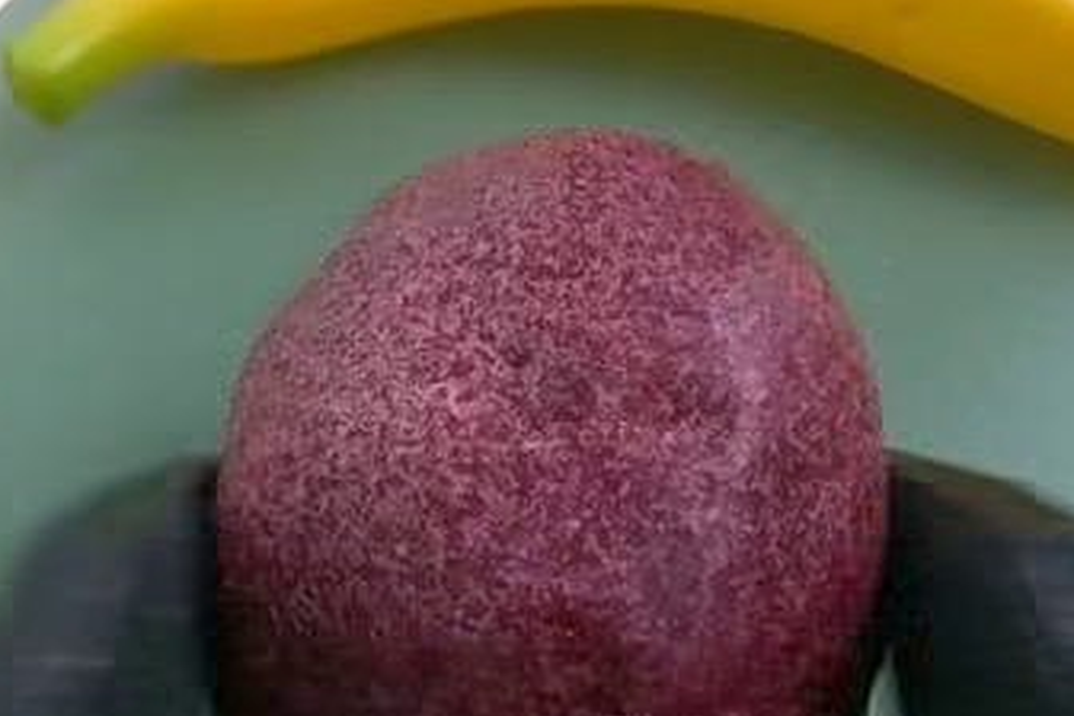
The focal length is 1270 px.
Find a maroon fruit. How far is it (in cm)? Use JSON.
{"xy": [551, 525], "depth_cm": 8.2}
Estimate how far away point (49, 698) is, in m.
0.072
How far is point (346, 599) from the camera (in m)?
0.086
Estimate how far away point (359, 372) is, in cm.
9.1
